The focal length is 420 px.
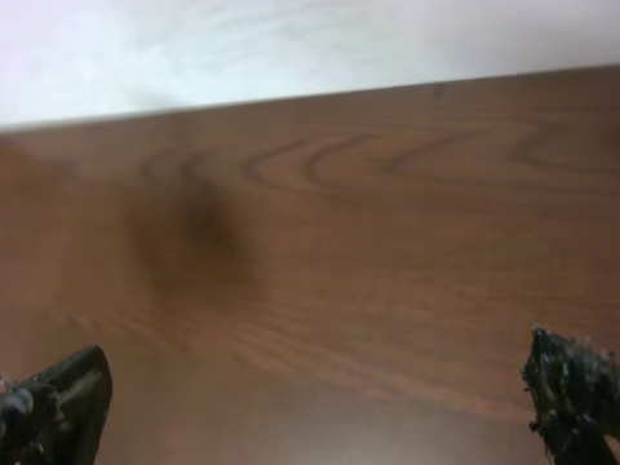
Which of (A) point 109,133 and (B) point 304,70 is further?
(A) point 109,133

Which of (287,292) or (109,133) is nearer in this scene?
(287,292)

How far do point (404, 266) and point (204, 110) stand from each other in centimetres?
39.5

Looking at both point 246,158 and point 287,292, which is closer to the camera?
point 287,292

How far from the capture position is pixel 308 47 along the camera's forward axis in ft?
1.55

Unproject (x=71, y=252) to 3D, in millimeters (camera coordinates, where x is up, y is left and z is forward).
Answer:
(-32, 385, 671)

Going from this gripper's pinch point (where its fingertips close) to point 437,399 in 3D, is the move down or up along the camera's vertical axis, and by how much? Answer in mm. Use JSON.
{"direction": "down", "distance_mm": 122}

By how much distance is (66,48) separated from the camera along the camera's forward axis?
0.56 metres

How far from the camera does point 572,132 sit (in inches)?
16.23

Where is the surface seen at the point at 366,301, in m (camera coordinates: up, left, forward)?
(-0.074, -0.060, 0.448)

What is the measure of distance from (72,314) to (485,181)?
0.60 m

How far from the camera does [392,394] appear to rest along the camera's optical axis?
410 mm

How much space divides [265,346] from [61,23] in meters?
0.47

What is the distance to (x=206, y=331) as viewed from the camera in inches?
20.45

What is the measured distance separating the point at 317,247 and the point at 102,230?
0.37m

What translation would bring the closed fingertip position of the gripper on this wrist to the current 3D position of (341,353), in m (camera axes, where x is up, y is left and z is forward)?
(-0.093, -0.034, 0.348)

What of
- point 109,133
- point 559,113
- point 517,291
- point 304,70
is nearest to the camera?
point 517,291

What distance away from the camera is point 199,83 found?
58.2 centimetres

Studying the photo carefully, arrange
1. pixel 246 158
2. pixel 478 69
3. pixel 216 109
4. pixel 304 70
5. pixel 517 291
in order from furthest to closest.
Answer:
pixel 216 109, pixel 246 158, pixel 304 70, pixel 478 69, pixel 517 291

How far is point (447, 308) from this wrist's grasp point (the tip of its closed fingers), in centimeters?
34.8

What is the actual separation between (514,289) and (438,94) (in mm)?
235

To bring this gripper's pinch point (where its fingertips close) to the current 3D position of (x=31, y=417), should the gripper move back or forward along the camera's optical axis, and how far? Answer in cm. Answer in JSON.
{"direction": "back", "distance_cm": 2.6}

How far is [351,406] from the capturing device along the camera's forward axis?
0.42m

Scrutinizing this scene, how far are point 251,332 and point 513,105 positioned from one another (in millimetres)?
385

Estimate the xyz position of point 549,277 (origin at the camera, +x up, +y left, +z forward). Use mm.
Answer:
(-41, -219, 384)

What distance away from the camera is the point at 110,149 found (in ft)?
2.32

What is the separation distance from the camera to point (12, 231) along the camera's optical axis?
2.484 ft
